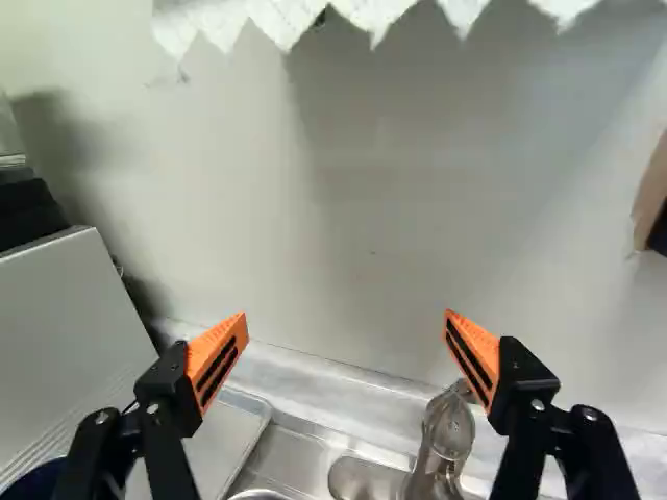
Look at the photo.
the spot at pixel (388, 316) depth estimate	34cm.
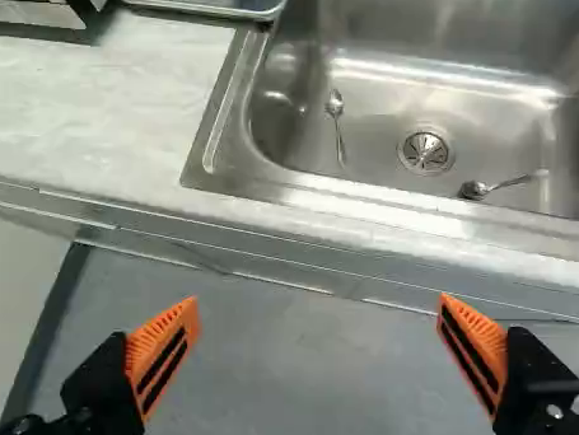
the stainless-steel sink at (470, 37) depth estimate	54cm.
